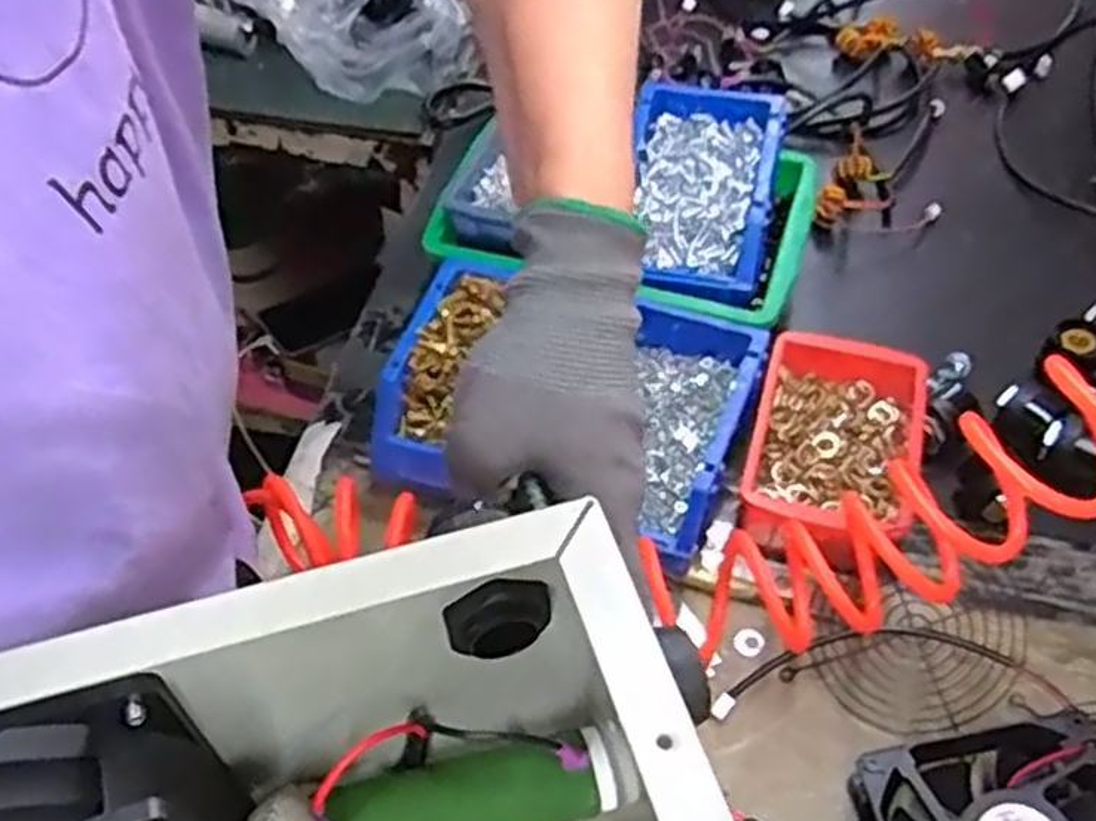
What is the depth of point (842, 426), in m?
0.589
